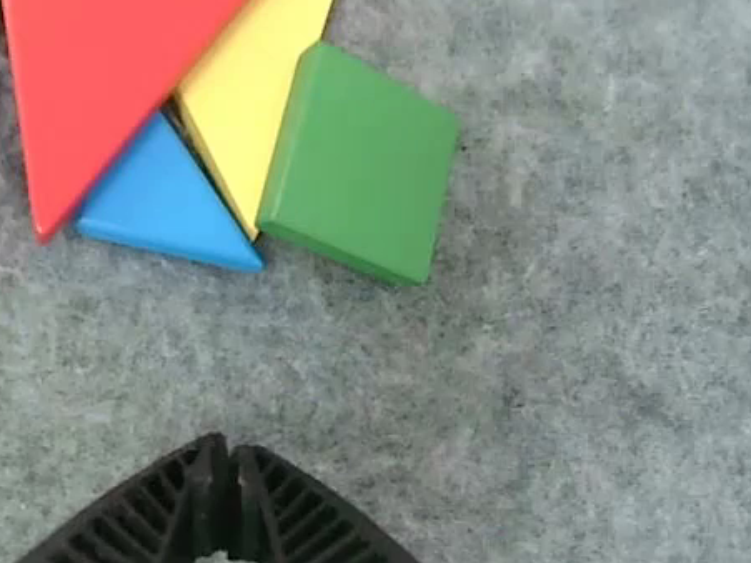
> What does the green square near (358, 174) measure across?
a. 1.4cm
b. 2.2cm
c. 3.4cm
c
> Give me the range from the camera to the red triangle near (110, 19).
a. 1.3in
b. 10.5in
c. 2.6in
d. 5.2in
d
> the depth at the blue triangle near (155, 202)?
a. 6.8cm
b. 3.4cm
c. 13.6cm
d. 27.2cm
c
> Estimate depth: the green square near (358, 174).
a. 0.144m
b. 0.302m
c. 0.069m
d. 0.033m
a
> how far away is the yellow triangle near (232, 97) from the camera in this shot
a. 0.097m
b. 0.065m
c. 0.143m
c
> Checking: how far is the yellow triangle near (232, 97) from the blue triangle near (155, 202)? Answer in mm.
26mm
